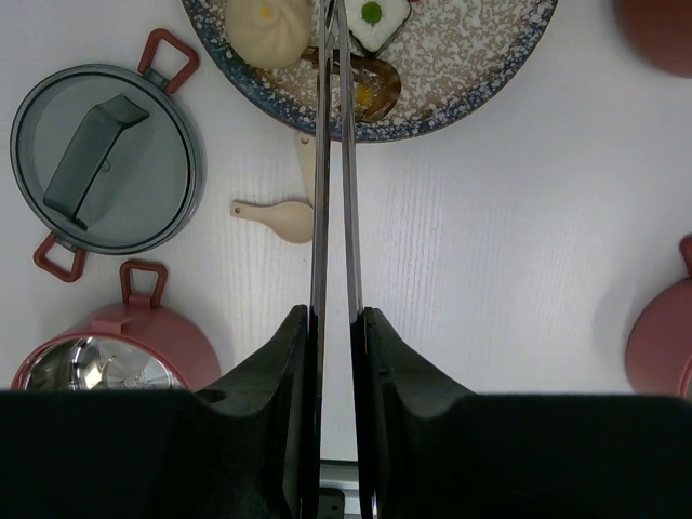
Input: Left or right: where is the speckled plate at (457,51) relative to the jaws?
Output: Right
Input: I'd like the distance from the camera to the speckled plate at (457,51).
Output: Approximately 31.3cm
